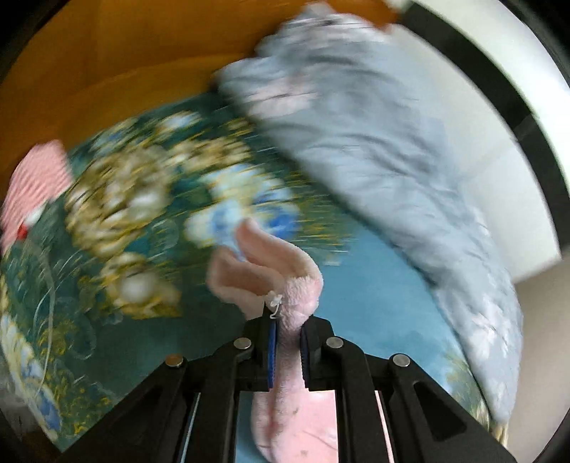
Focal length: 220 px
[INFO] pale blue-grey floral quilt (x, y): column 374, row 142
